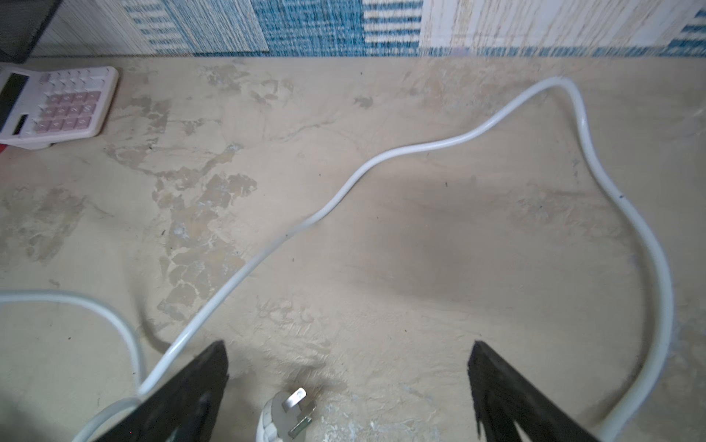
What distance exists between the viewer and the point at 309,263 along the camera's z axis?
0.229 metres

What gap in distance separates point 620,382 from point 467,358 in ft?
0.322

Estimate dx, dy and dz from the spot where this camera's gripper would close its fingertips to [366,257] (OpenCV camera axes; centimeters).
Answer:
(1.5, -1.8, 12.9)

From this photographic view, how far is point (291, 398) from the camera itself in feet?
0.590

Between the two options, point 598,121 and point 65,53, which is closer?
point 598,121

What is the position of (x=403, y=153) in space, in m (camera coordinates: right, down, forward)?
(0.056, -0.062, 0.255)

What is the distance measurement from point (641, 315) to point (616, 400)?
0.060m

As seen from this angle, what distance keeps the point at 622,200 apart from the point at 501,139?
105 mm

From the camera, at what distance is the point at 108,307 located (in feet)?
0.800

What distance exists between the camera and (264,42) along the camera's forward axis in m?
0.353

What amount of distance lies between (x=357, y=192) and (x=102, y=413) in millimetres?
280

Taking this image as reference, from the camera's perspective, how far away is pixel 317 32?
1.068 feet

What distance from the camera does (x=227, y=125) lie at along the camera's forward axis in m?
0.308

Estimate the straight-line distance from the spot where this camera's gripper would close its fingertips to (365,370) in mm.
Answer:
115

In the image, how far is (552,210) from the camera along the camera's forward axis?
213 mm

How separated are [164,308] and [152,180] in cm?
14.7

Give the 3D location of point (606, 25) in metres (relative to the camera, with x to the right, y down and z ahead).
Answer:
(0.267, -0.186, 0.257)

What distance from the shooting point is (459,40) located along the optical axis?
29.8 centimetres

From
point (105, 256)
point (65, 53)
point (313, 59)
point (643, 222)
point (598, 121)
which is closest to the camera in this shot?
point (643, 222)

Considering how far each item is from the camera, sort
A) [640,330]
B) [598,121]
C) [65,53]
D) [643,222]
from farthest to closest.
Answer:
1. [65,53]
2. [598,121]
3. [643,222]
4. [640,330]

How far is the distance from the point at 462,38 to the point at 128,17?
1.524 feet

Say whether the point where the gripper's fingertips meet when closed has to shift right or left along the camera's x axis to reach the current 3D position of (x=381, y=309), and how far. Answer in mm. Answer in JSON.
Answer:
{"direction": "right", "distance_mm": 26}

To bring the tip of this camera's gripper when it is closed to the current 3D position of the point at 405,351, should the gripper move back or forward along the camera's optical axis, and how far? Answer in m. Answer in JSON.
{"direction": "forward", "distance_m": 0.098}

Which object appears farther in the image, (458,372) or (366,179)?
(366,179)

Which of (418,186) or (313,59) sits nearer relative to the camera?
(418,186)

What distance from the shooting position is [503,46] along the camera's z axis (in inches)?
11.53

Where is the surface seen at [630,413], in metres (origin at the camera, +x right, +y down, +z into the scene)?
(0.183, 0.118, 0.162)
